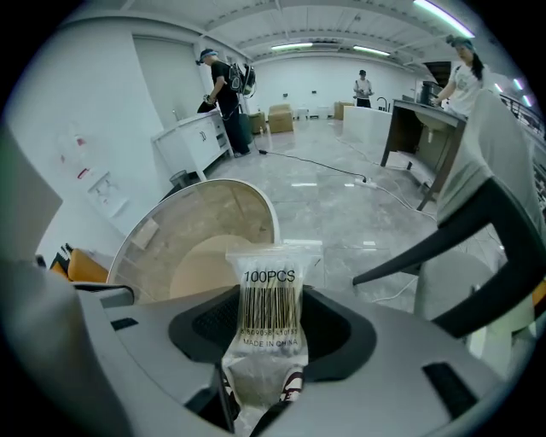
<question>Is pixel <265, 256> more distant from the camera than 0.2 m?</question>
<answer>no</answer>
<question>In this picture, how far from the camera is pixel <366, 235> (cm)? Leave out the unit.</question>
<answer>68.9</answer>
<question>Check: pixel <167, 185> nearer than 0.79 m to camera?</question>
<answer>no</answer>
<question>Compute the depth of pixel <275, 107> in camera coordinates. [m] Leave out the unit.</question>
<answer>2.729</answer>
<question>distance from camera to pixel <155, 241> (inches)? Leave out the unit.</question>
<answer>17.7</answer>
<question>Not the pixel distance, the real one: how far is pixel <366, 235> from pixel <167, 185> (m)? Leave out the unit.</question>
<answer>2.193</answer>
